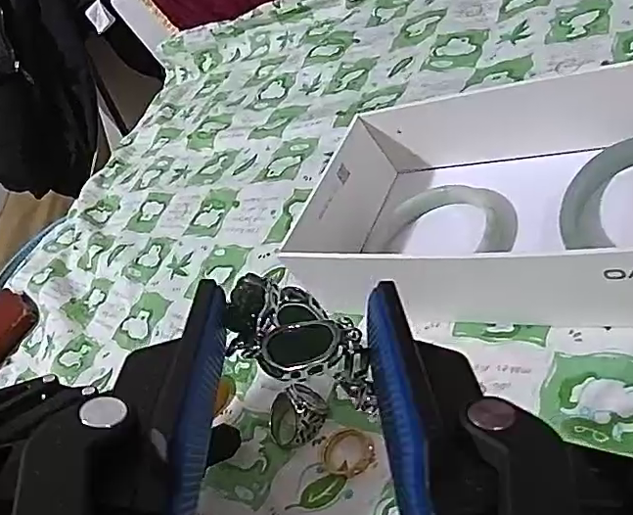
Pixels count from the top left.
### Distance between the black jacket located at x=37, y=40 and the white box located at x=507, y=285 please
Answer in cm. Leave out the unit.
106.0

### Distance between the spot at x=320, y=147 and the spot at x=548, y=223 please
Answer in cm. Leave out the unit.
18.8

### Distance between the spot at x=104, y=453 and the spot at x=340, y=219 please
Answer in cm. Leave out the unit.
23.3

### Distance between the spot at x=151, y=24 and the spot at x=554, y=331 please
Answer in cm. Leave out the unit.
65.5

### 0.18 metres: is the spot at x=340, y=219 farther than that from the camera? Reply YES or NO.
YES

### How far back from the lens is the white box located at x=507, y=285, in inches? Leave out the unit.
8.1

